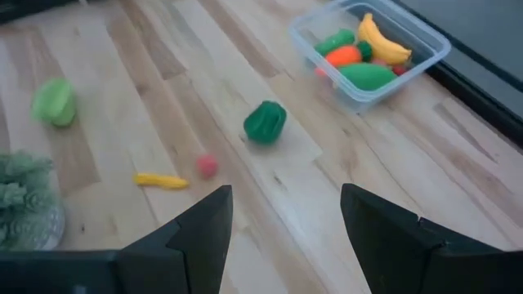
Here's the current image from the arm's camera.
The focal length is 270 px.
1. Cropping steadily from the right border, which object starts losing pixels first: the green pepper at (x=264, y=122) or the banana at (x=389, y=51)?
The banana
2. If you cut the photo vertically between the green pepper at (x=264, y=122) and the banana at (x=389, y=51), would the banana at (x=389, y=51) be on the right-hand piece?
Yes
